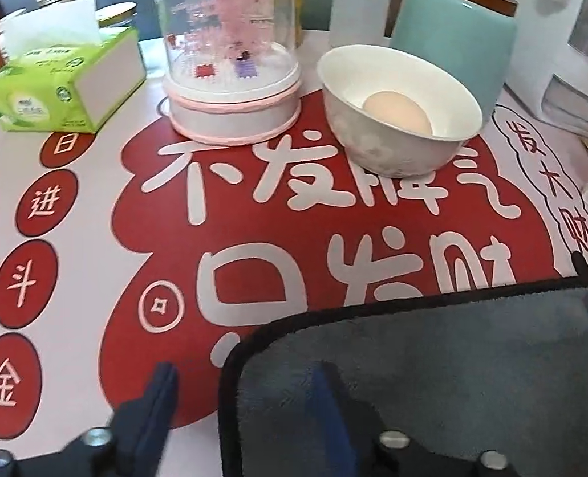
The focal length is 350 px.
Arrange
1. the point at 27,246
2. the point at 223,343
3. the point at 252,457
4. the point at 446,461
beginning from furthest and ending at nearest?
1. the point at 27,246
2. the point at 223,343
3. the point at 252,457
4. the point at 446,461

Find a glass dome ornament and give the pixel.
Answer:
[232,29]

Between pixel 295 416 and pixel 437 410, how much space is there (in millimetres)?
71

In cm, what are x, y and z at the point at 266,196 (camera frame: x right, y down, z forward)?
(-1.7, -2.7, 22.1)

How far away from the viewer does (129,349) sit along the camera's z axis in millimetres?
158

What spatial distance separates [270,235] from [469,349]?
130mm

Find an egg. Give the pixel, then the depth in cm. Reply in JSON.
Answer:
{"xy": [400, 106], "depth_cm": 22.0}

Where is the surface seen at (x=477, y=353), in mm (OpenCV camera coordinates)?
(102, 58, 165)

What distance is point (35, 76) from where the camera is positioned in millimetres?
204

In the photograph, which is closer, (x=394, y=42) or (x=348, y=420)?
(x=348, y=420)

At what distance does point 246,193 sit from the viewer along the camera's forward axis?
0.727ft

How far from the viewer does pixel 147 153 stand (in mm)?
238

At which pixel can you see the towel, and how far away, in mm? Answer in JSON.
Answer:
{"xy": [443, 388], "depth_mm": 153}

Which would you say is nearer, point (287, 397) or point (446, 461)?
point (446, 461)

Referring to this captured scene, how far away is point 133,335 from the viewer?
0.533 ft

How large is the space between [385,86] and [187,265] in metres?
0.191

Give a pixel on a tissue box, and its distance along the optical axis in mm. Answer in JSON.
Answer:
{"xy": [61, 80], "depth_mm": 203}

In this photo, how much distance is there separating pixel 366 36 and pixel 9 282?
15.41 inches

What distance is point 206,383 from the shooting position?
153 mm

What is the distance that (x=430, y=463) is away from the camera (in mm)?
66

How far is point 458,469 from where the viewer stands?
0.067 metres
